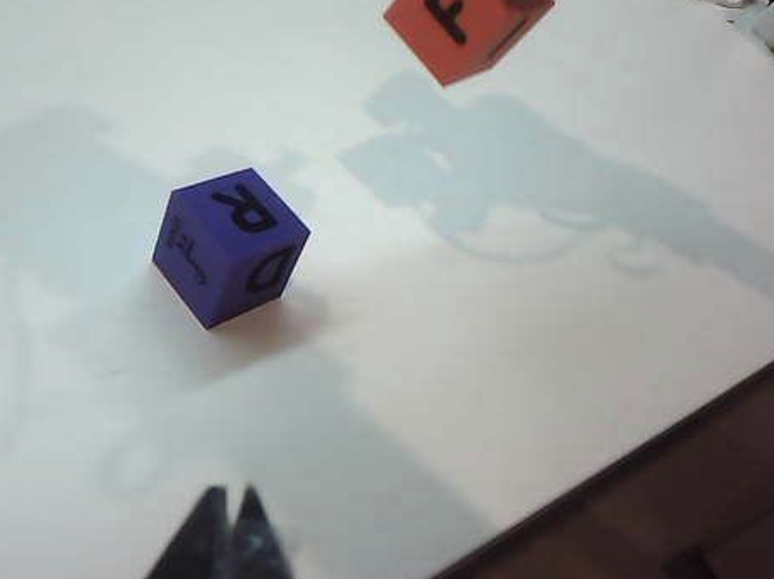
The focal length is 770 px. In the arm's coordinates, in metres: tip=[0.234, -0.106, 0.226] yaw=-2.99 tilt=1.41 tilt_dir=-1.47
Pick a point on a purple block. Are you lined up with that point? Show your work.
Purple block: at (231, 244)
Going straight down, the gripper lands: below the picture
Offset right in the picture ~ 0.013 m
Offset up in the picture ~ 0.216 m
Picture right, in the arm's axes = (cos(yaw), sin(yaw)) = (cos(-2.99), sin(-2.99)) = (-0.989, -0.151)
Picture up, in the arm's axes = (-sin(yaw), cos(yaw)) = (0.151, -0.989)
Move = offset right * picture right + offset up * picture up = 0.013 * (-0.989, -0.151) + 0.216 * (0.151, -0.989) = (0.020, -0.216) m
New position = tip + move = (0.234, -0.106) + (0.020, -0.216) = (0.254, -0.322) m
Distance to move = sqrt(0.020**2 + (-0.216)**2) = 0.217 m
Lined up (within 0.02 m)? 0.217 >= 0.02, so no
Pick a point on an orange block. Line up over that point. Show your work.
Orange block: at (468, 7)
Going straight down, the gripper lands: below the picture
Offset right in the picture ~ 0.096 m
Offset up in the picture ~ 0.291 m
Picture right, in the arm's axes = (cos(yaw), sin(yaw)) = (cos(-2.99), sin(-2.99)) = (-0.989, -0.151)
Picture up, in the arm's axes = (-sin(yaw), cos(yaw)) = (0.151, -0.989)
Move = offset right * picture right + offset up * picture up = 0.096 * (-0.989, -0.151) + 0.291 * (0.151, -0.989) = (-0.051, -0.302) m
New position = tip + move = (0.234, -0.106) + (-0.051, -0.302) = (0.183, -0.408) m
Distance to move = sqrt((-0.051)**2 + (-0.302)**2) = 0.306 m
Lined up before moving (within 0.02 m)? 0.306 >= 0.02, so no
